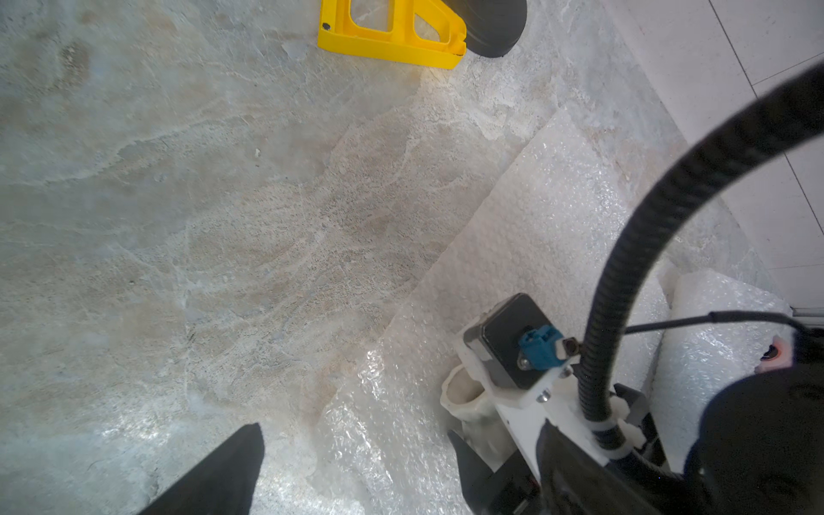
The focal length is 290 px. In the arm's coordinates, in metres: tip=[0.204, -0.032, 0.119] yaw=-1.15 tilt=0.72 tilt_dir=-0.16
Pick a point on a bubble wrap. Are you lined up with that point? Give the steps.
Bubble wrap: at (702, 365)
Going straight down, the gripper lands at: (333, 361)
Offset right in the image ≈ 0.439 m
Offset up in the image ≈ -0.038 m
Image right, in the arm's axes = (cos(yaw), sin(yaw)) = (cos(-1.15), sin(-1.15)) = (0.408, -0.913)
Image up, in the arm's axes = (-sin(yaw), cos(yaw)) = (0.913, 0.408)
Move = offset right · image right + offset up · image up = 0.439 · (0.408, -0.913) + (-0.038) · (0.913, 0.408) = (0.144, -0.416) m
New position = tip + move = (0.204, -0.032) + (0.144, -0.416) = (0.348, -0.448) m
Distance to move = √(0.144² + (-0.416)²) = 0.440 m
Lined up (within 0.02 m)? 0.440 ≥ 0.02, so no
